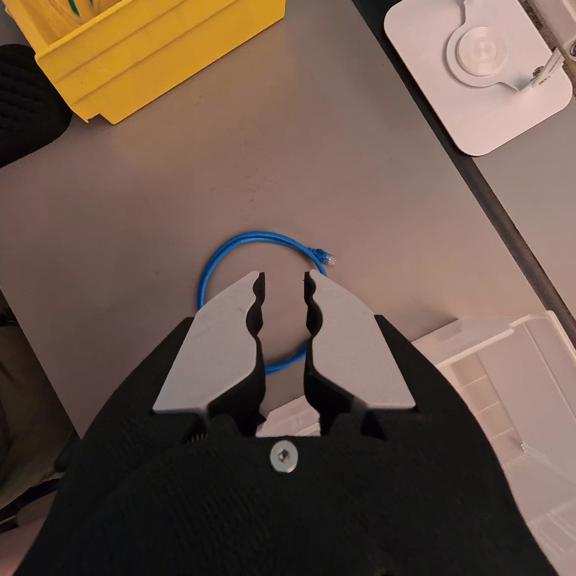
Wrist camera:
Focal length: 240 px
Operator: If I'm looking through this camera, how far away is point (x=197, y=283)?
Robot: 12.0 in
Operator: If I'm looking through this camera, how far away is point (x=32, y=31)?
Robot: 10.3 in
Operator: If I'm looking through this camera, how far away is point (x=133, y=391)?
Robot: 2.7 in
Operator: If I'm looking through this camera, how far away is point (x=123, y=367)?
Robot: 11.8 in
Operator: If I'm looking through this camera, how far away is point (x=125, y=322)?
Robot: 11.9 in
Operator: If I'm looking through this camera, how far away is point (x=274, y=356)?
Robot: 11.8 in
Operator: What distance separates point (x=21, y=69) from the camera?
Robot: 11.6 in
